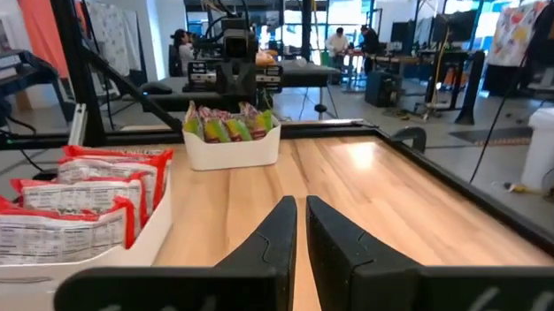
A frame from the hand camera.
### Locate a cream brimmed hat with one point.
This photo doesn't show any cream brimmed hat.

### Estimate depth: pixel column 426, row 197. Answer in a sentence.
The depth at pixel column 426, row 197 is 475mm.

